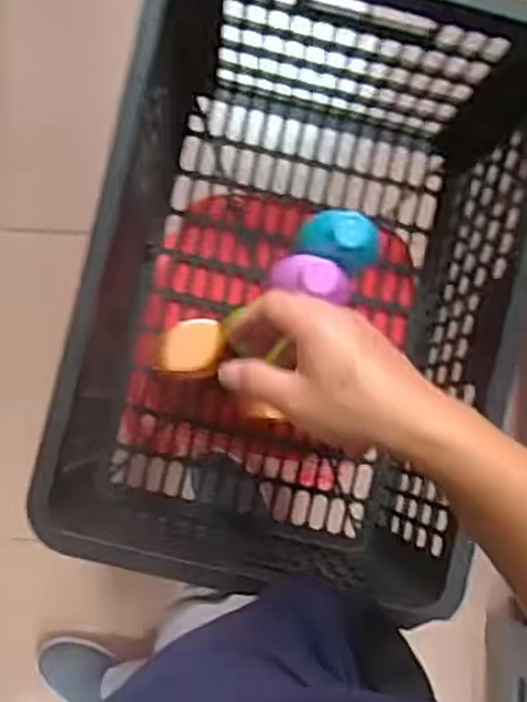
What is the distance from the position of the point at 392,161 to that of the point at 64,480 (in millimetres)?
501

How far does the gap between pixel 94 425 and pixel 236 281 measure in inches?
8.78

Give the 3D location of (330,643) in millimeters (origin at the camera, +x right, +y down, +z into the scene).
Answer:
(41, 181, 486)

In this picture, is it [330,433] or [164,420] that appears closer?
[330,433]

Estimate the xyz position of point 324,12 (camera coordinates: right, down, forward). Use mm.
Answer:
(51, -287, 730)

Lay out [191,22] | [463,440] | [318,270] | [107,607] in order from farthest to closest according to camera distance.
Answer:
[107,607], [191,22], [318,270], [463,440]

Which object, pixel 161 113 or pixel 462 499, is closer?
pixel 462 499

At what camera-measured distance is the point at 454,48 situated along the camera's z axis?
0.741 metres

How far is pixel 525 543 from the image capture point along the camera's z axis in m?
0.415

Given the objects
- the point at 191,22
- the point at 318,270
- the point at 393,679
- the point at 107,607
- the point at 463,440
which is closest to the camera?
the point at 463,440

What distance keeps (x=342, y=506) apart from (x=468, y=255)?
297 millimetres

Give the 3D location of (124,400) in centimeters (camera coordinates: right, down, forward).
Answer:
(-15.3, 5.6, 88.5)

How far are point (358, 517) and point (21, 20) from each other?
1059mm

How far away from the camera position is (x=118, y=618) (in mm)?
1407

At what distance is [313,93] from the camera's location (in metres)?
0.889

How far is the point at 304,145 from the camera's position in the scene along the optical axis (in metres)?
0.920

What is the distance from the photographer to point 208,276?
0.911 metres

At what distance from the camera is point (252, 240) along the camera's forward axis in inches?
35.89

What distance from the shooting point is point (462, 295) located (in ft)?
2.580

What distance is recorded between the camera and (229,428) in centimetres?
89.7

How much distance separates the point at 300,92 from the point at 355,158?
0.094 metres

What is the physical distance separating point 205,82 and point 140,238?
0.588ft
